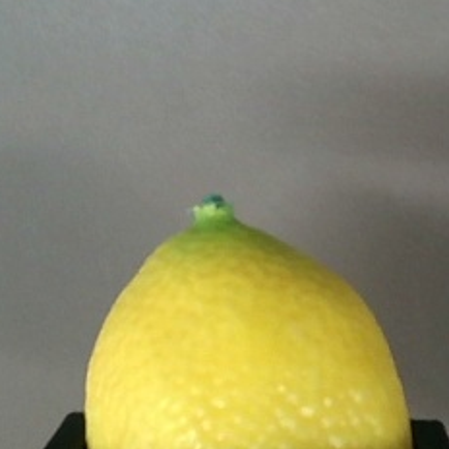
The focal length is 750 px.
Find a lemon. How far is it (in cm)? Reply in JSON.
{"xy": [250, 432], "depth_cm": 11.8}
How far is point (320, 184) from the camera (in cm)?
27.8
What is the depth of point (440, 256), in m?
0.280
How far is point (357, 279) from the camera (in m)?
0.284
